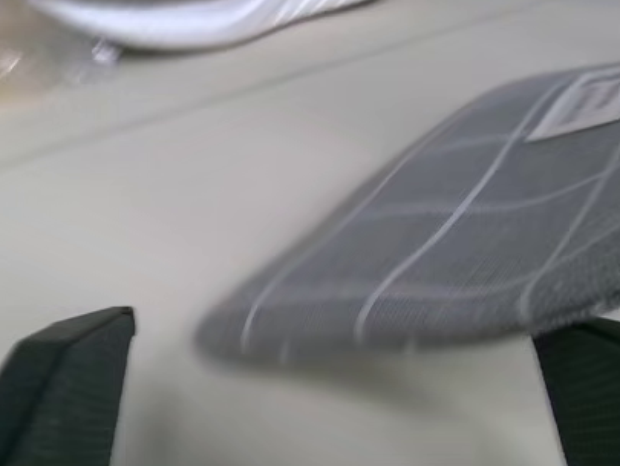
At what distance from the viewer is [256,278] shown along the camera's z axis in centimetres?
17.0

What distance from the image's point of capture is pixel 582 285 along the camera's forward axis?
87 millimetres

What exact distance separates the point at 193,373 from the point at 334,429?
3.6 centimetres

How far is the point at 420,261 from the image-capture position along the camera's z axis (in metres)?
0.138

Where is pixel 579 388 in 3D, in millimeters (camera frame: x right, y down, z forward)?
(37, 22, 84)

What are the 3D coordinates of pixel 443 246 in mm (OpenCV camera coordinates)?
(30, 3, 138)

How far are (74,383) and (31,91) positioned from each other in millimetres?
266

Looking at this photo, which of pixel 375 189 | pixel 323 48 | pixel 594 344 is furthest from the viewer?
pixel 323 48

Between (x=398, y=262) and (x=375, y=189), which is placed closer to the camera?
(x=398, y=262)

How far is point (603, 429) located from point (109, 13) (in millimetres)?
315

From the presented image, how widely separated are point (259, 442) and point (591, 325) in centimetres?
6.9

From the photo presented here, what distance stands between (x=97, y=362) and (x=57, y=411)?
0.050 ft

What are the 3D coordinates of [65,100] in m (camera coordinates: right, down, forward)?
(-0.119, -0.064, 0.292)

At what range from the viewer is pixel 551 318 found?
8.6 centimetres

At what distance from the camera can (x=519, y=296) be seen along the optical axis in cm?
9.1

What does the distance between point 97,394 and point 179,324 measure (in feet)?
0.243

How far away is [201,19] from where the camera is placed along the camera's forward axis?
0.342 m

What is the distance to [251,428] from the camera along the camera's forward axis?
125 mm

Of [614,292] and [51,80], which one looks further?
[51,80]

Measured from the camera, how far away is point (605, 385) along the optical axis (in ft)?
0.259

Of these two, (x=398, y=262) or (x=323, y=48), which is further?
(x=323, y=48)

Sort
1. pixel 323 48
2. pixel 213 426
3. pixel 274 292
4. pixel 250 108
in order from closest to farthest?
pixel 213 426 < pixel 274 292 < pixel 250 108 < pixel 323 48

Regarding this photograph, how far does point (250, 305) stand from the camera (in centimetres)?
15.3
